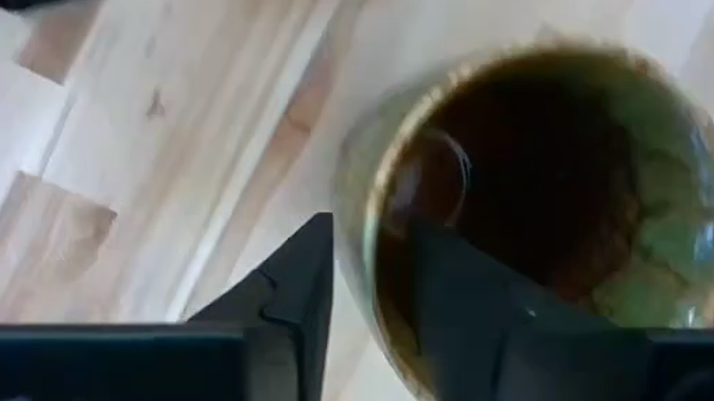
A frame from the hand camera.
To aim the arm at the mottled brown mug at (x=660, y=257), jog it 8 centimetres to the right and 1 centimetre down.
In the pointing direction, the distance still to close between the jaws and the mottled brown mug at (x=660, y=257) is 1 centimetre.
